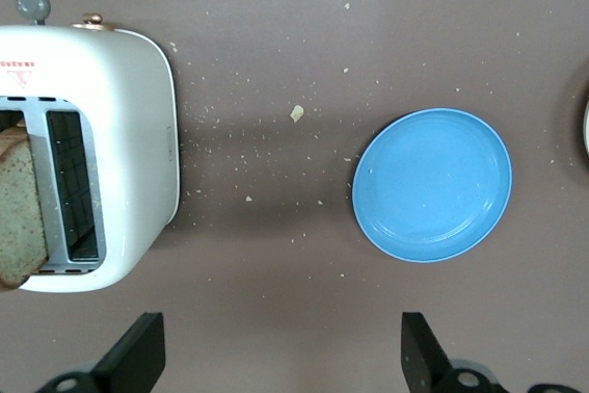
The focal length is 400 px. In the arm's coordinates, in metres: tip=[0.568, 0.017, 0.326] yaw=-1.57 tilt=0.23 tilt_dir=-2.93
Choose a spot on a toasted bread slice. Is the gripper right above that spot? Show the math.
Toasted bread slice: pixel (9, 237)
Spot straight below the gripper: (287, 135)
Error right in the image ~ -0.200 m
Error up in the image ~ -0.023 m
Image right, in the arm's axes = (cos(yaw), sin(yaw)) = (cos(-1.57), sin(-1.57)) = (0.001, -1.000)
Image up, in the arm's axes = (-sin(yaw), cos(yaw)) = (1.000, 0.001)
Move = error right * image right + error up * image up = -0.200 * (0.001, -1.000) + (-0.023) * (1.000, 0.001) = (-0.023, 0.200) m
Target = tip + move = (0.568, 0.017) + (-0.023, 0.200) = (0.545, 0.217) m
Length of the move = sqrt((-0.023)**2 + 0.200**2) = 0.201 m
Lined up (within 0.02 m)? 0.201 >= 0.02, so no
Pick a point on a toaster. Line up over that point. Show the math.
Toaster: pixel (90, 86)
Spot straight below the gripper: (287, 135)
Error right in the image ~ -0.144 m
Error up in the image ~ 0.079 m
Image right, in the arm's axes = (cos(yaw), sin(yaw)) = (cos(-1.57), sin(-1.57)) = (0.001, -1.000)
Image up, in the arm's axes = (-sin(yaw), cos(yaw)) = (1.000, 0.001)
Move = error right * image right + error up * image up = -0.144 * (0.001, -1.000) + 0.079 * (1.000, 0.001) = (0.079, 0.144) m
Target = tip + move = (0.568, 0.017) + (0.079, 0.144) = (0.647, 0.161) m
Length of the move = sqrt(0.079**2 + 0.144**2) = 0.164 m
Already lined up (within 0.02 m)? 0.164 >= 0.02, so no
